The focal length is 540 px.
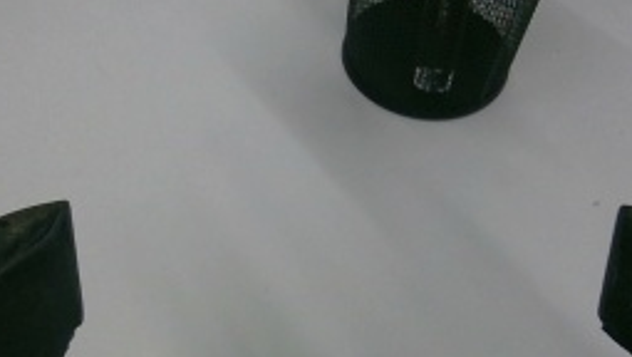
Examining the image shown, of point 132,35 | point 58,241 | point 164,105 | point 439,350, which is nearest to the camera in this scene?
point 58,241

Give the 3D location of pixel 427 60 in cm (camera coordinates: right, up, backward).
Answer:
(4.6, 4.9, -22.9)

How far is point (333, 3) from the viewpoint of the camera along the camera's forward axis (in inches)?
11.78

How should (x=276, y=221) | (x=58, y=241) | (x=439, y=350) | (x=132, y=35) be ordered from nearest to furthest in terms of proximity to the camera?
(x=58, y=241)
(x=439, y=350)
(x=276, y=221)
(x=132, y=35)

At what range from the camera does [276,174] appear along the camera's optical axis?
0.236 metres

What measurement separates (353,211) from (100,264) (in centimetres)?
10.5

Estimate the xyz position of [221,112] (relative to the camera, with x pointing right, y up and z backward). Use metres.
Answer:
(-0.045, 0.031, -0.254)

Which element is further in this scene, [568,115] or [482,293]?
[568,115]

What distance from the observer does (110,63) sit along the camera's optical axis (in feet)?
0.889

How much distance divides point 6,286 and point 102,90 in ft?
0.700

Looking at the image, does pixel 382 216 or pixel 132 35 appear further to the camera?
pixel 132 35

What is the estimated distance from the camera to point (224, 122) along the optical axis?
0.824ft

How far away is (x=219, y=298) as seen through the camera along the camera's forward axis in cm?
20.4

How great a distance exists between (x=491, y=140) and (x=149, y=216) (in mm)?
156

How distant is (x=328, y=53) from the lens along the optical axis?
10.96 inches

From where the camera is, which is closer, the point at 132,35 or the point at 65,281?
the point at 65,281

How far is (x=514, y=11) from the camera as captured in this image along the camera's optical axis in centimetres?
21.2

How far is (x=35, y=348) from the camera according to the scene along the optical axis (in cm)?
7.2

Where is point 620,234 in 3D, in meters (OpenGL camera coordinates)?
(0.048, -0.009, -0.087)

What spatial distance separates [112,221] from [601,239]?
0.658 ft

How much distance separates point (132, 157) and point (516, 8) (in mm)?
171

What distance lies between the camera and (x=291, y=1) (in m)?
0.299

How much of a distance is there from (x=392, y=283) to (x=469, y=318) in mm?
31
